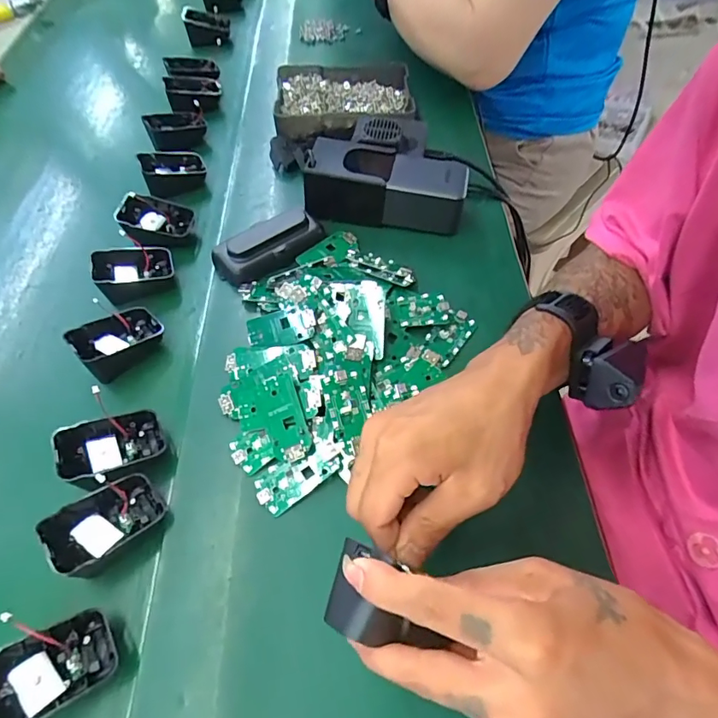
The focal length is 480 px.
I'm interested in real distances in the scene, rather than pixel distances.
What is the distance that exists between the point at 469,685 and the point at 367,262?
1.109 ft

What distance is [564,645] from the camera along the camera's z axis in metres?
0.18

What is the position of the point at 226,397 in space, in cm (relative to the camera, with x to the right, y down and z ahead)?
(-10.3, 3.0, 37.1)

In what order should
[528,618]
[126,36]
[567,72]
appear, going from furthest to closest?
[126,36] > [567,72] > [528,618]

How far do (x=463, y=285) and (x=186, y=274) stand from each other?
10.78 inches

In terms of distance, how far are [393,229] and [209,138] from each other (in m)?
0.29

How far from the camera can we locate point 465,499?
24.5 cm

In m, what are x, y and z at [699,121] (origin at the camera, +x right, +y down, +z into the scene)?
(0.202, -0.141, 0.285)

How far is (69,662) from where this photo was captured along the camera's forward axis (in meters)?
0.28

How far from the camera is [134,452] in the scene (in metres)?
0.35

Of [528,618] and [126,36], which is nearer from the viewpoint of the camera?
[528,618]

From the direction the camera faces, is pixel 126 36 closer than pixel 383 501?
No

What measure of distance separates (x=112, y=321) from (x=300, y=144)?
0.28 metres

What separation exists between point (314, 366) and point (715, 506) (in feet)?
1.00

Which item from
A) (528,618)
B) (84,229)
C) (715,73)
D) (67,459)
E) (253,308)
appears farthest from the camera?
(84,229)

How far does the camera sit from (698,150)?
28.5 cm

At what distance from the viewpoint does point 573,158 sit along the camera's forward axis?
74.5 cm

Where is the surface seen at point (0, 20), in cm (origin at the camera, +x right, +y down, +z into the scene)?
(-66.2, -62.3, 87.3)

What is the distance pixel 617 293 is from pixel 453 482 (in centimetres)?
20.7

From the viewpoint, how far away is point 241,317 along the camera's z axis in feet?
1.42

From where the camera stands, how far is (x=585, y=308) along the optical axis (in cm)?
32.1

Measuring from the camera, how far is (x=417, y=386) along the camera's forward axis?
372mm

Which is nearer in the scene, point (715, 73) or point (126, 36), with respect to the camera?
point (715, 73)
